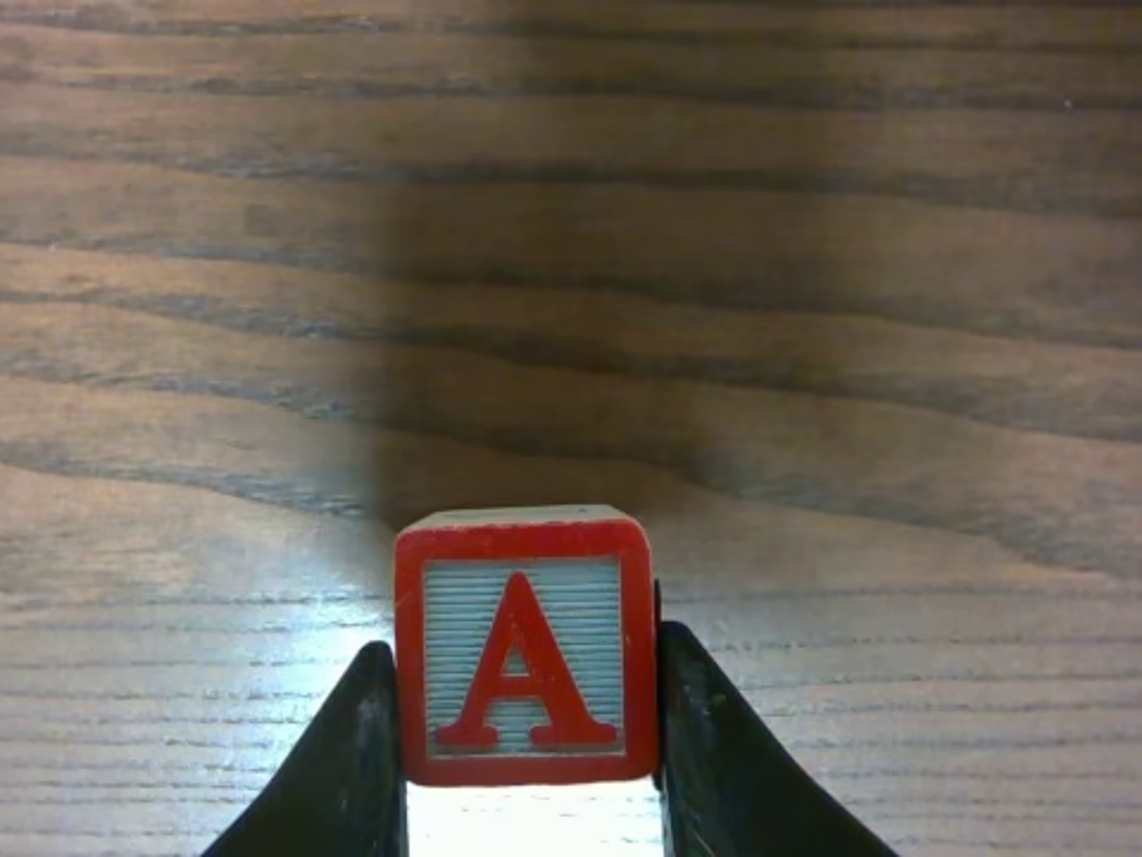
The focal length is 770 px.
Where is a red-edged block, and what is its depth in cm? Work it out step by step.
Position in the image: (524, 582)
Opposite edges: (523, 510), (528, 782)
Size in the image = √((528 - 523)² + (782 - 510)²) = 272 px
Real size ≈ 3.0 cm
Distance from the camera = focal length · real size / size in the image = 770 · 3.0 / 272 = 8.5 cm
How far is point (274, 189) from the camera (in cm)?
11.5
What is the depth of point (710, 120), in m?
0.111
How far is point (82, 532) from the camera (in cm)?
12.2
